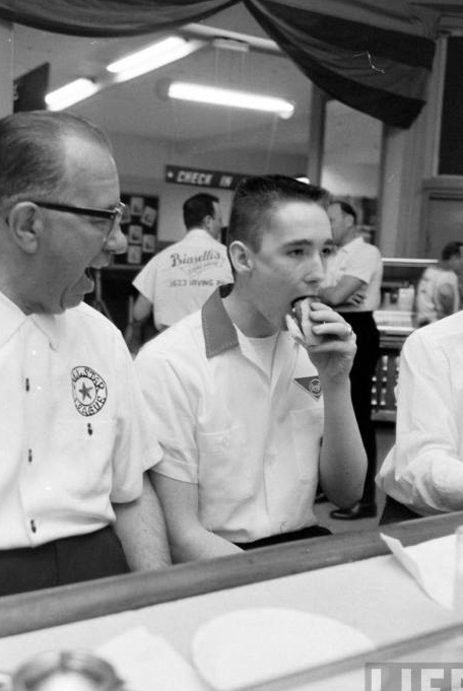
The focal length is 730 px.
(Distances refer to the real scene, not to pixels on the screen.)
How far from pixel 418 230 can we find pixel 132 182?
6.09 meters

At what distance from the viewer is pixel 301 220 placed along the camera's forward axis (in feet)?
5.58

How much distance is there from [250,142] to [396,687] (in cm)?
1150

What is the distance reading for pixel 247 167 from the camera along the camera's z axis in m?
12.2

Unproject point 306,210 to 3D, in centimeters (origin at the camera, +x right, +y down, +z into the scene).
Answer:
(18, -32, 172)

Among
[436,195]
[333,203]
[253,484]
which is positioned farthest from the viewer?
[436,195]

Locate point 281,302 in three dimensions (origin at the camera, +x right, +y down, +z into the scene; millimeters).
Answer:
(118, -100, 1703)

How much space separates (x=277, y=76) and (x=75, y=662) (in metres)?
8.20

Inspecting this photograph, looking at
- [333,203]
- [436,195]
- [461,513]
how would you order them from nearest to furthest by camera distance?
[461,513] < [333,203] < [436,195]

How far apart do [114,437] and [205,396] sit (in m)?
0.29

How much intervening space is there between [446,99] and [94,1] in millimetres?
3782

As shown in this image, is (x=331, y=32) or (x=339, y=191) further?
(x=339, y=191)

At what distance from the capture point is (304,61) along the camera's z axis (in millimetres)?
5082

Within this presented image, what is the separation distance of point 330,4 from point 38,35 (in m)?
2.67

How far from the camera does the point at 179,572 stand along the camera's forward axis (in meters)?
0.90

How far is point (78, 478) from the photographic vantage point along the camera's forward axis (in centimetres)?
135

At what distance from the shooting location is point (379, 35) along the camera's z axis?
5.80 meters

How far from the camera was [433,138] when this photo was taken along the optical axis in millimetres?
6709

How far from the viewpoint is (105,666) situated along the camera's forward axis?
0.55 m

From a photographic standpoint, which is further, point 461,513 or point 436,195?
point 436,195

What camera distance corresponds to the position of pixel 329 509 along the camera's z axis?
3.85 metres

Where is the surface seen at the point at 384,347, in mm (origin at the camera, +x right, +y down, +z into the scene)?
(1133, 15, 5377)
